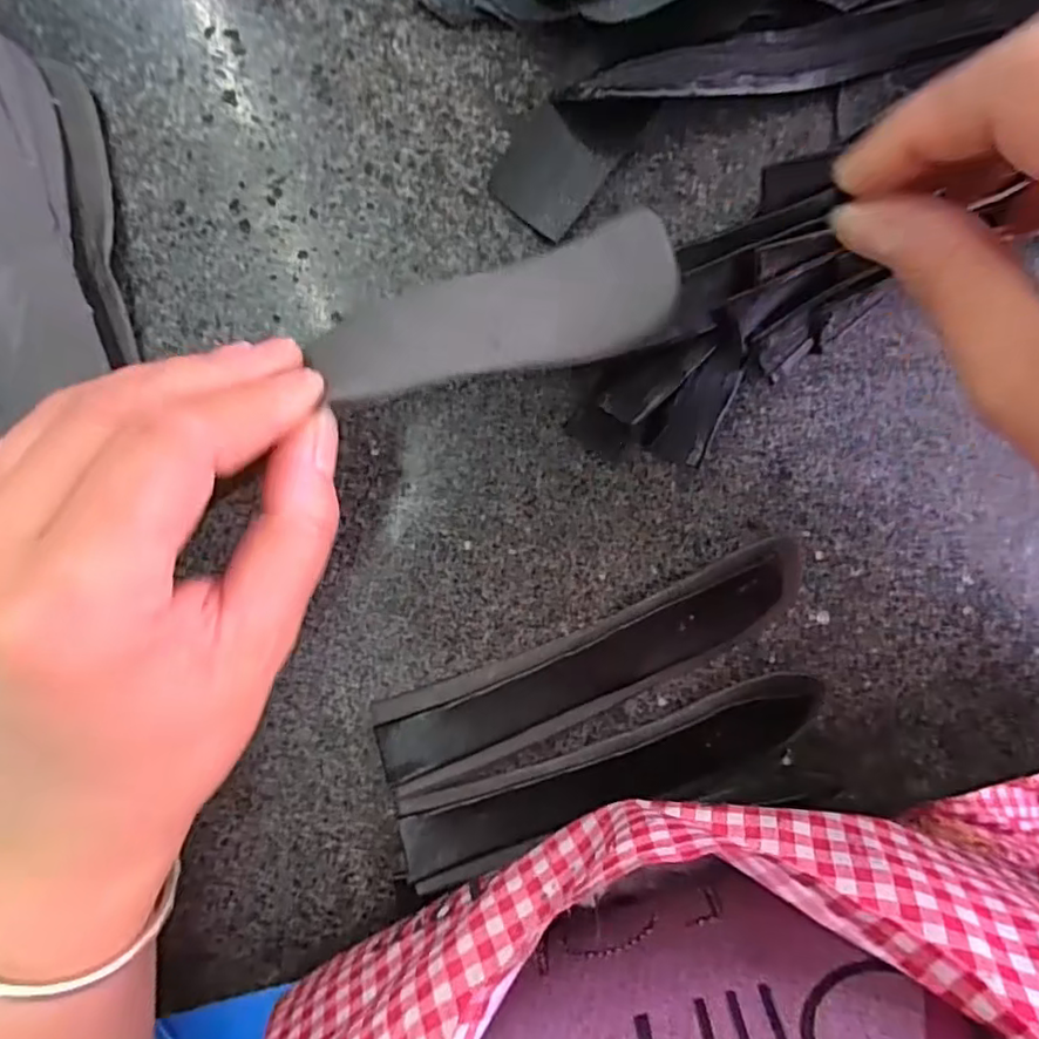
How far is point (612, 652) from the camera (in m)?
0.248
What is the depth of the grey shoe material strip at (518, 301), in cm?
19.8
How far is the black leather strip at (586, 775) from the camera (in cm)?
26.1
